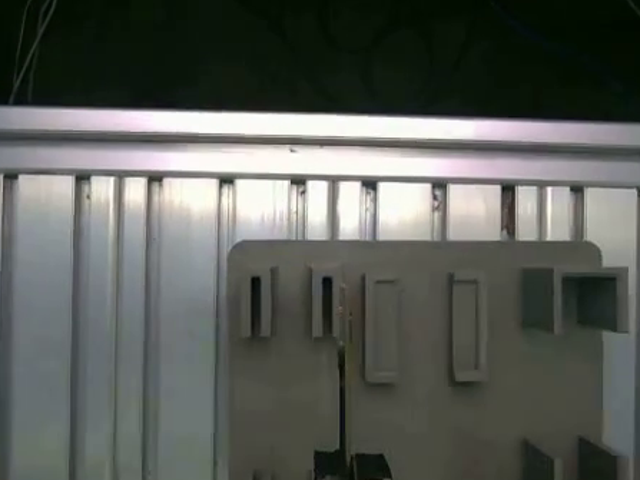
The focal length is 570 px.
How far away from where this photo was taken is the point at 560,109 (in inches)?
46.30

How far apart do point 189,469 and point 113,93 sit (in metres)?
0.988

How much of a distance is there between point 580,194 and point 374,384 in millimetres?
161

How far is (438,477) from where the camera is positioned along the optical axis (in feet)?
1.005

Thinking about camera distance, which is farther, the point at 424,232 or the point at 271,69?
the point at 271,69

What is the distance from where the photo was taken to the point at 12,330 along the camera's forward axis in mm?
306

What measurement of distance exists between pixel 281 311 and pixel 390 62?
3.144 feet

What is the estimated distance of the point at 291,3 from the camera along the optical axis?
1161mm

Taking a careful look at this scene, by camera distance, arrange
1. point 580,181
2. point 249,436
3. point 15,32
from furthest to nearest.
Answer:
point 15,32, point 580,181, point 249,436

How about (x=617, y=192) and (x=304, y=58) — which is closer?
(x=617, y=192)

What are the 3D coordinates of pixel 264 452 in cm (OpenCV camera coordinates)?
(-3.0, 11.5, 30.3)

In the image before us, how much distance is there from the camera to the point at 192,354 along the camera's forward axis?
0.310 meters

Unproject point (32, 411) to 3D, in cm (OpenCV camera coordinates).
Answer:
(-15.8, 9.4, 30.4)

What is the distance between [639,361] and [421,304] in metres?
0.132

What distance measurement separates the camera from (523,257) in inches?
12.41

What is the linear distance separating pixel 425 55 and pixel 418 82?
0.193 feet

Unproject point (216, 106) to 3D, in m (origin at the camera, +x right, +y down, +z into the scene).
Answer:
(-0.207, -0.267, 1.143)

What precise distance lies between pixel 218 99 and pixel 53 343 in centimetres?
90.3

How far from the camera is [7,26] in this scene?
3.737 ft

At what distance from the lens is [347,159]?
32.1cm

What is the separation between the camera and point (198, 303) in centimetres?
31.2

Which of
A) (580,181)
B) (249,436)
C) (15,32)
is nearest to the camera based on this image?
(249,436)
